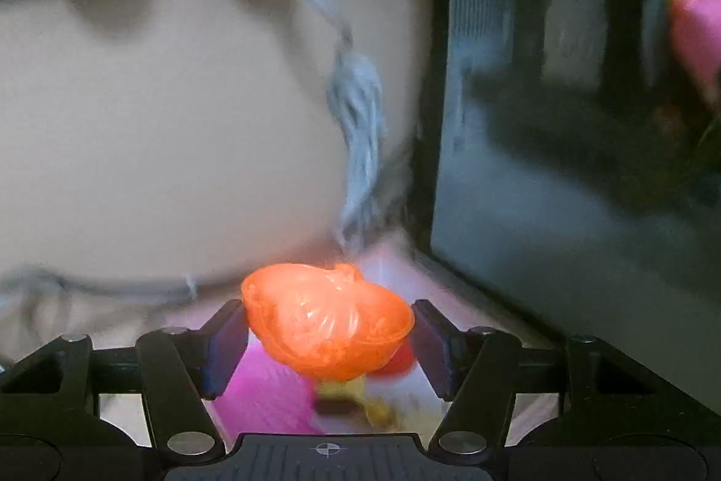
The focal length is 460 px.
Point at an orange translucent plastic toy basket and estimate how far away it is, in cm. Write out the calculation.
Pixel: (325, 325)
Edge pixels: (249, 325), (414, 323)
Size in pixels = √((414 - 249)² + (325 - 323)²) = 165 px
True size ≈ 4.7 cm
Depth = focal length × true size / size in pixels = 460 × 4.7 / 165 = 13.1 cm
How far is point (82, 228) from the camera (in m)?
0.322
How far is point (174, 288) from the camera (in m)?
0.368
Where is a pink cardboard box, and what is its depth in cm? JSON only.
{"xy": [389, 268], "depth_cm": 37.3}
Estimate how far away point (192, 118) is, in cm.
34.6
